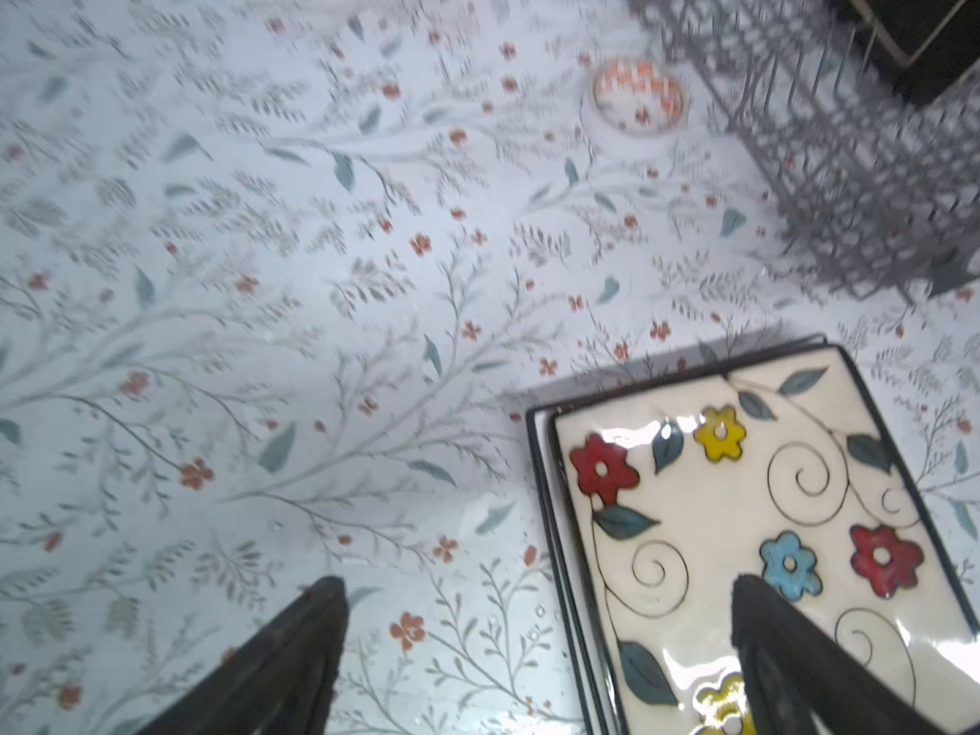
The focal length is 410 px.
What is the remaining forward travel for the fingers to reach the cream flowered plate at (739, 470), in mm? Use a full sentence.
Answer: Depth-wise, along the approach, the cream flowered plate at (739, 470) lies in front of the fingers by 141 mm.
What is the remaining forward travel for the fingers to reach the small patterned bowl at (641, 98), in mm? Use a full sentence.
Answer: Depth-wise, along the approach, the small patterned bowl at (641, 98) lies in front of the fingers by 387 mm.
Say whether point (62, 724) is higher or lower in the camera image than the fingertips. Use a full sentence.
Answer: Point (62, 724) is lower in the camera image.
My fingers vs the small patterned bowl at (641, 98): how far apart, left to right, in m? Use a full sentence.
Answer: The lateral move that lines the hand up with the small patterned bowl at (641, 98) is 0.10 m right.
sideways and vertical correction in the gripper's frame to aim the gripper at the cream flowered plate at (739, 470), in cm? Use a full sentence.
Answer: To line the gripper up with the cream flowered plate at (739, 470) in its own frame, it should move 13 cm right and 9 cm down.
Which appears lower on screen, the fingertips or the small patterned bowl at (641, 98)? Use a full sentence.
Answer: In the photo, the fingertips appear lower than the small patterned bowl at (641, 98).
